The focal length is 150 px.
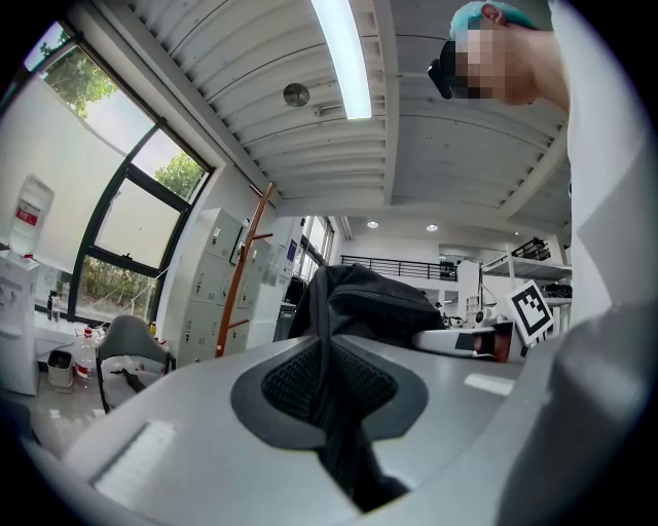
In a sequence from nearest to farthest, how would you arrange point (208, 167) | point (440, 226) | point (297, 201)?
point (208, 167)
point (297, 201)
point (440, 226)

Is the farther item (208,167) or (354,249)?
(354,249)

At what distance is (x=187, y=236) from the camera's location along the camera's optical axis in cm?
133.2

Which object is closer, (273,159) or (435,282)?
(273,159)

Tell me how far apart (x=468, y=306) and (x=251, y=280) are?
8.087 m

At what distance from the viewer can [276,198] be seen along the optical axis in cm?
261.2

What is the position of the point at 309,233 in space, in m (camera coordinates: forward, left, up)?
(5.075, 0.575, 0.931)

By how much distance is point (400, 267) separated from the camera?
6938 mm

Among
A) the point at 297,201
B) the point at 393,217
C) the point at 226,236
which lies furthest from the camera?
the point at 297,201

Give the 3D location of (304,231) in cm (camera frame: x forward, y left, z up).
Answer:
(470.0, 69.2, 92.8)

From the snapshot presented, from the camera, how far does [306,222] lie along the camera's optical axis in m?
4.763

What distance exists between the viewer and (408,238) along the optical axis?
6523 mm

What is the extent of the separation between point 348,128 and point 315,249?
4.411 m

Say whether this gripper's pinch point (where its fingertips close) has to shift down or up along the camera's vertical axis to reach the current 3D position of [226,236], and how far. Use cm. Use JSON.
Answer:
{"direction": "up", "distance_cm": 30.4}

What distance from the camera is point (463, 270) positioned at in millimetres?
5942

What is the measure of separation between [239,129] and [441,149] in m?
2.379

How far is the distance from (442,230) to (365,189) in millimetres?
5741

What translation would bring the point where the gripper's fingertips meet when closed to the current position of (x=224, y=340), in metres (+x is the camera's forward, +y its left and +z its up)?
(0.417, 0.427, -0.270)

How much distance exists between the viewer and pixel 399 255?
21.251ft

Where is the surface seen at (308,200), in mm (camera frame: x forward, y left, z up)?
(2578, 318, 1059)

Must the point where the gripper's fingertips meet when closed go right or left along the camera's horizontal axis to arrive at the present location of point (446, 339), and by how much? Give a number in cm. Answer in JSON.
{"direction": "right", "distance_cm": 11.8}

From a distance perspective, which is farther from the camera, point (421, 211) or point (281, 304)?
point (281, 304)

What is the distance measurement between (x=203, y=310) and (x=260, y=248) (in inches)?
39.59

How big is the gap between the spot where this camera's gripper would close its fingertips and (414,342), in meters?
0.111

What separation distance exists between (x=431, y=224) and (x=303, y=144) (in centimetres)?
655.3

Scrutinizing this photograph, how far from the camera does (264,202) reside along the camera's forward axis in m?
0.689

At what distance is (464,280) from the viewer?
19.033 ft
